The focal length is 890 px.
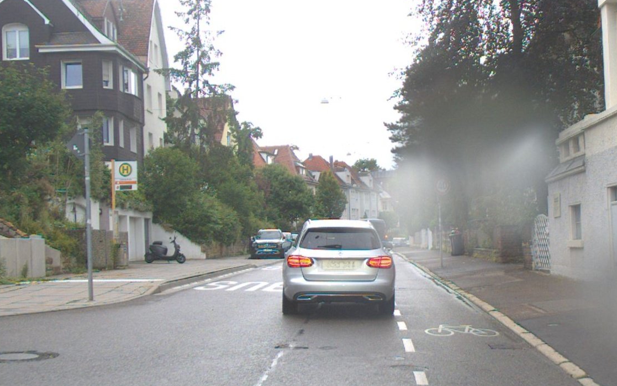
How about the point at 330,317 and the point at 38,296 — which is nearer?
the point at 330,317

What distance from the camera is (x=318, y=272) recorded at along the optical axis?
12989 millimetres

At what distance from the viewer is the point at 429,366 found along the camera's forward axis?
29.3 feet

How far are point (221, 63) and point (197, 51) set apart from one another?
2.91 meters

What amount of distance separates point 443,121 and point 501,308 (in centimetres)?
978

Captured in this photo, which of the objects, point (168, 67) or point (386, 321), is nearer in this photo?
point (386, 321)

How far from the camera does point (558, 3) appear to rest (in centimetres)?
2114

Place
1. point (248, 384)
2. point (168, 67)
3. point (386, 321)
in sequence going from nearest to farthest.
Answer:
point (248, 384)
point (386, 321)
point (168, 67)

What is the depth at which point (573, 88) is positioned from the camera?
24599mm

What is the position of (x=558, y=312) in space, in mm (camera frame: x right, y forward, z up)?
(3507, 12258, -1591)

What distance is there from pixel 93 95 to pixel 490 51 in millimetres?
32425

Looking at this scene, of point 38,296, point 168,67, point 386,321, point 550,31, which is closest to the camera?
point 386,321

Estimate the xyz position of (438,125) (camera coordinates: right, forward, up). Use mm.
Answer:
(3453, 23590, 1719)

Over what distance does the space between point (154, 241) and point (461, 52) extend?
29.3m

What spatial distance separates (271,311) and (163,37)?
50918 millimetres

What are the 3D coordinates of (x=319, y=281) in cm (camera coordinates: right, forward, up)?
(16, 1288, -122)

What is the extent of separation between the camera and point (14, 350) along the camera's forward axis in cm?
974

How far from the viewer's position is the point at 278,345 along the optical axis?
10384 mm

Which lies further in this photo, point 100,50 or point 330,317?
point 100,50

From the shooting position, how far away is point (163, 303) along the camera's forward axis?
53.2 feet

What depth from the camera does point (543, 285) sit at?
1755 centimetres

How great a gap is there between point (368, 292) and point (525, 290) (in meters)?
5.03

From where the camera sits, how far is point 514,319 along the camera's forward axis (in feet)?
41.1
